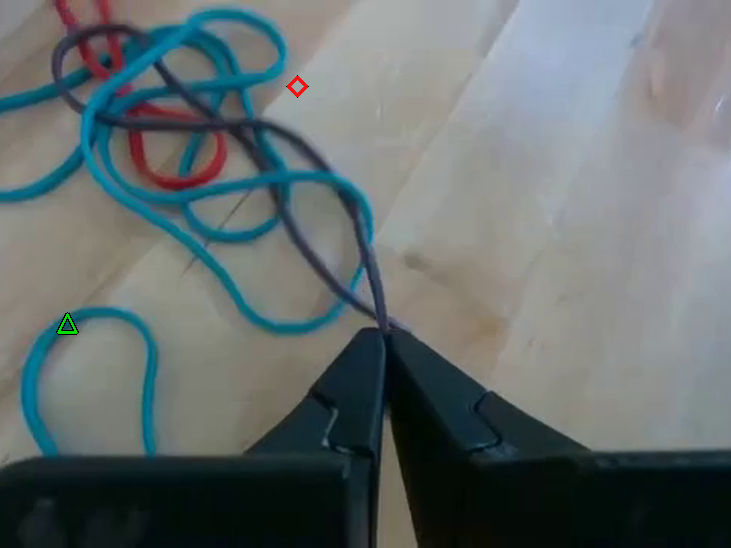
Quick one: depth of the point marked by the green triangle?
About 0.111 m.
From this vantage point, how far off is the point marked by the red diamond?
Depth: 0.147 m.
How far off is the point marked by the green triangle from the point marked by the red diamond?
Somewhere around 0.090 m.
